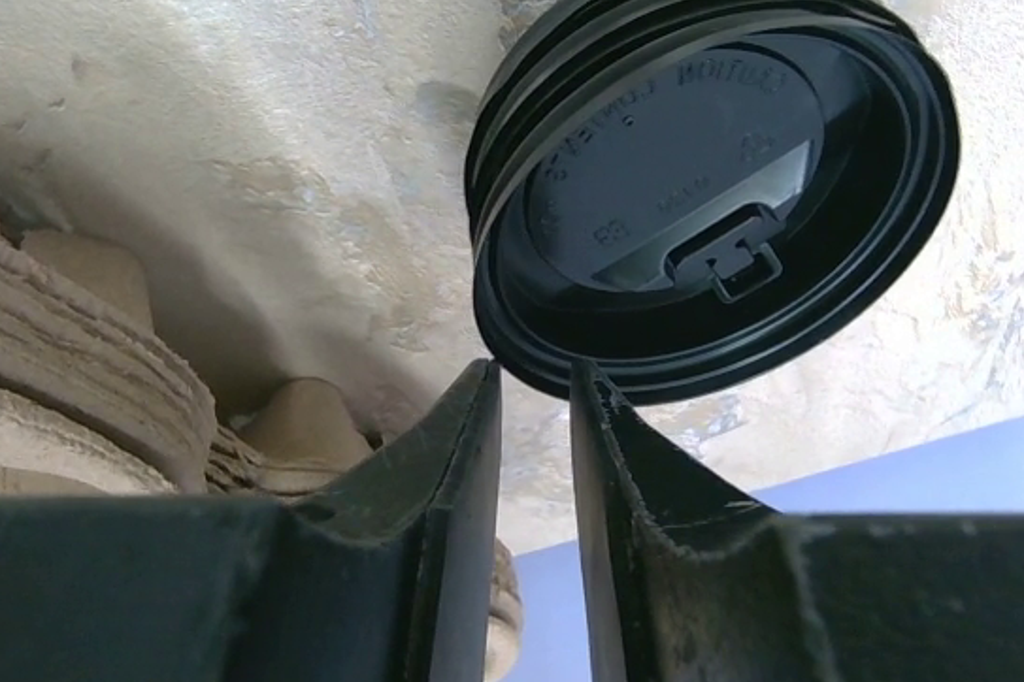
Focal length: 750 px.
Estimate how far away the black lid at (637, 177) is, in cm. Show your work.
Actual span ≈ 8.8 cm
Edges: (466, 191), (956, 152)
Apparent span = sqrt((956 - 466)^2 + (191 - 152)^2) = 492 px
Distance = focal length * actual span / apparent span = 750 * 8.8 / 492 = 13.4 cm
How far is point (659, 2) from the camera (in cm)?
11.4
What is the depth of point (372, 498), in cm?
7.8
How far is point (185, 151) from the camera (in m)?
0.15
